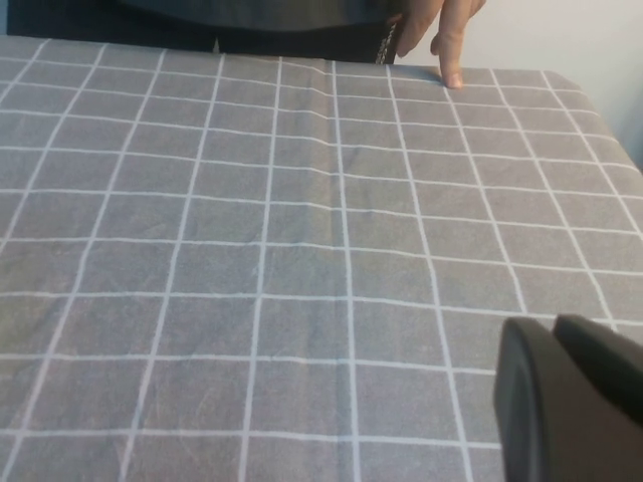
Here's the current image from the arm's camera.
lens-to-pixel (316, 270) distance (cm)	36
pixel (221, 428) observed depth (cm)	28
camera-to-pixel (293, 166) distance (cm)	44
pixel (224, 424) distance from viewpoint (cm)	28
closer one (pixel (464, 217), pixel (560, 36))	pixel (464, 217)
